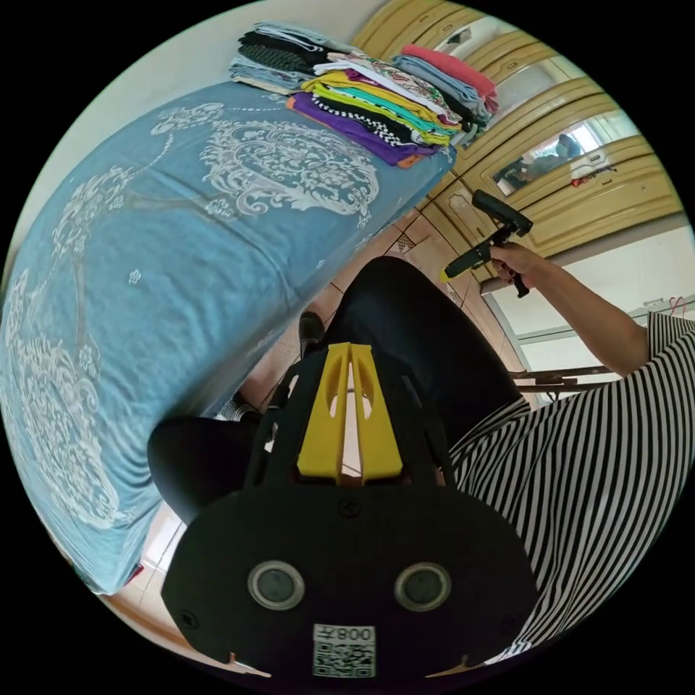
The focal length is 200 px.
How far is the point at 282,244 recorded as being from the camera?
308 mm

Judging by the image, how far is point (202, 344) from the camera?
25.6cm

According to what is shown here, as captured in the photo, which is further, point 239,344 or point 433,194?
point 433,194

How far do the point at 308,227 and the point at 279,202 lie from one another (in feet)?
0.257

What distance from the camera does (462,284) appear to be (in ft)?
4.980

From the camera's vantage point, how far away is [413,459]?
2.51 inches

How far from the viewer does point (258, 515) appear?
0.141 feet

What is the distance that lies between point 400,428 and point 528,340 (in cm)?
236.3

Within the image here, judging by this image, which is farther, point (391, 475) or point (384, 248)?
point (384, 248)

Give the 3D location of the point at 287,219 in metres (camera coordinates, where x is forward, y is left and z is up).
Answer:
(0.310, 0.113, 0.243)

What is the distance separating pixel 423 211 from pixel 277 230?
1650 millimetres

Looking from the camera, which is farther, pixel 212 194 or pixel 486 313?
pixel 486 313

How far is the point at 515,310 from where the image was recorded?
4.821ft

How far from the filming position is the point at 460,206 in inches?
45.75

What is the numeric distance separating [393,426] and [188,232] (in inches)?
16.23

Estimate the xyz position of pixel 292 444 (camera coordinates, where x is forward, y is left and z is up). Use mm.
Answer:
(68, 21, -33)

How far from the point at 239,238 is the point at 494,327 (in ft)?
7.001

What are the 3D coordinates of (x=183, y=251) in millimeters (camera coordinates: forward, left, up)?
(237, 270, 166)

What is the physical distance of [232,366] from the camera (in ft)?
1.076

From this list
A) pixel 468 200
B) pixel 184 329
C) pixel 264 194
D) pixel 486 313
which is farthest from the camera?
pixel 486 313

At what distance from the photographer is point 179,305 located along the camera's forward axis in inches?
9.26

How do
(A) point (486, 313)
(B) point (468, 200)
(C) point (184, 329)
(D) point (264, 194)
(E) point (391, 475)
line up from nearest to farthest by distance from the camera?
(E) point (391, 475), (C) point (184, 329), (D) point (264, 194), (B) point (468, 200), (A) point (486, 313)

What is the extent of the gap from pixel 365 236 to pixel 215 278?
383 millimetres
